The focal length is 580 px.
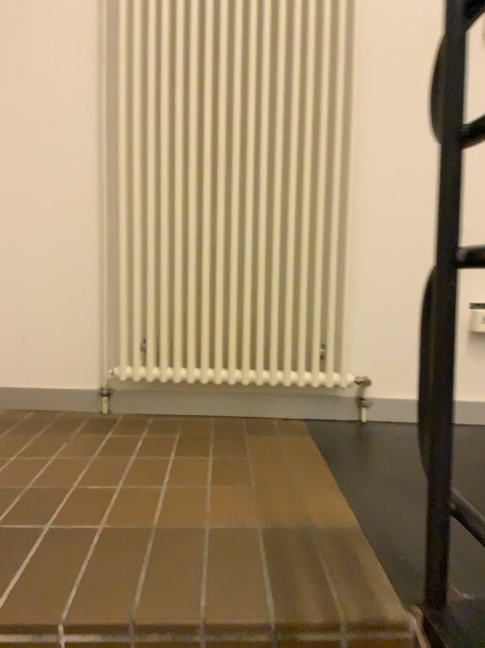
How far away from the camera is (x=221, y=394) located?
2019mm

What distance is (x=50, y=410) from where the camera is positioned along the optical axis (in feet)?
6.64

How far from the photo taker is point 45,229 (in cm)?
201

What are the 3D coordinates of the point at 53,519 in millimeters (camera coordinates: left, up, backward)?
(376, -388, -1159)

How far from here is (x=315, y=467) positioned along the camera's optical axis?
149 cm

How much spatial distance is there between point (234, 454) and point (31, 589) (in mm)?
744

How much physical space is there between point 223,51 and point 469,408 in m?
1.39

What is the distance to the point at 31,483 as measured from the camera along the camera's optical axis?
134 centimetres

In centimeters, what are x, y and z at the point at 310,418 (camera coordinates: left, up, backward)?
(-22, -31, -193)

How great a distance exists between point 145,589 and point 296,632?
0.25 meters

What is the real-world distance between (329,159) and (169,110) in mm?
542

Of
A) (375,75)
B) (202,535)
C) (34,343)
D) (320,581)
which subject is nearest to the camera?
(320,581)

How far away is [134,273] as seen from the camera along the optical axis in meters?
1.93

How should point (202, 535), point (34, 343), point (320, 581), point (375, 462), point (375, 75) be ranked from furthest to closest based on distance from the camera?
point (34, 343) → point (375, 75) → point (375, 462) → point (202, 535) → point (320, 581)

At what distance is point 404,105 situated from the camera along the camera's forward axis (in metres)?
1.85

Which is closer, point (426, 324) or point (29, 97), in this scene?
point (426, 324)

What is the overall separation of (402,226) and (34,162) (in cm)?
127

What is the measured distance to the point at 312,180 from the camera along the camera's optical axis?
185 cm

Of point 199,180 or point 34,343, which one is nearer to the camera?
point 199,180

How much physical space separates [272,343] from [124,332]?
19.8 inches

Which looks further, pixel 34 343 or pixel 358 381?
pixel 34 343

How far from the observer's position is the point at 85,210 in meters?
2.00

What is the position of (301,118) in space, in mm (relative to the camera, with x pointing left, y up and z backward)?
(-191, 656, -1850)
